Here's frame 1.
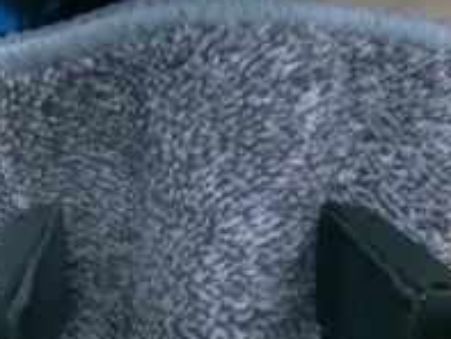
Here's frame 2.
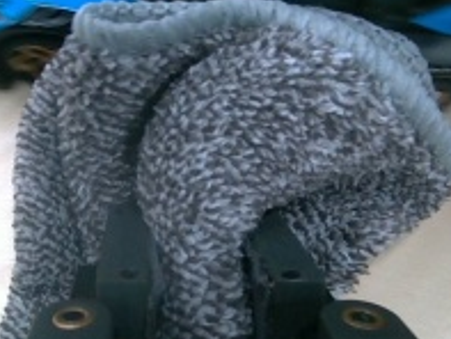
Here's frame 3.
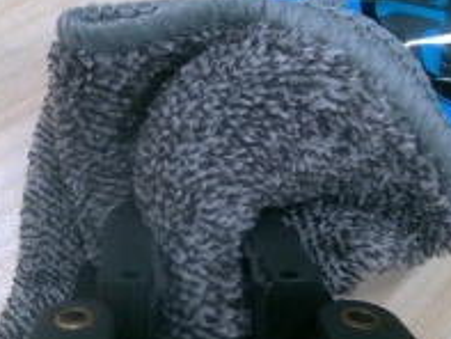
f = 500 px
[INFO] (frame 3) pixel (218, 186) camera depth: 8.0 cm
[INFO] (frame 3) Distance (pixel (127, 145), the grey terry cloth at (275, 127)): 2.6 cm
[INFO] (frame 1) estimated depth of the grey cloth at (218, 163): 9.1 cm
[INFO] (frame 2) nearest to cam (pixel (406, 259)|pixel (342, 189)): pixel (342, 189)
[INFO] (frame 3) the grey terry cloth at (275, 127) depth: 8.2 cm
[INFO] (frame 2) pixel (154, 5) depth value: 8.1 cm
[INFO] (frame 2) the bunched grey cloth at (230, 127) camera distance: 8.2 cm
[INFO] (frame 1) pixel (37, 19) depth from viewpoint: 9.6 cm
